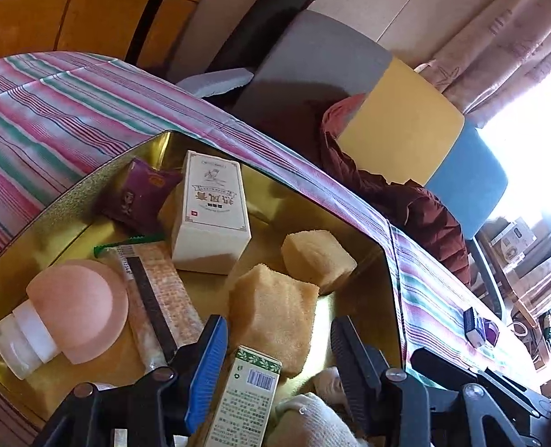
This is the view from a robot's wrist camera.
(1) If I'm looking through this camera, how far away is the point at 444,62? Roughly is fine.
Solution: 871mm.
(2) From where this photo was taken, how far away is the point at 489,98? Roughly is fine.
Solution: 831mm.
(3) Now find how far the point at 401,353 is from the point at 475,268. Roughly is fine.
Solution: 1750mm.
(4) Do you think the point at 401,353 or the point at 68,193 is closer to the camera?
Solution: The point at 68,193.
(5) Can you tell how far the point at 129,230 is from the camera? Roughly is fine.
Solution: 214mm.
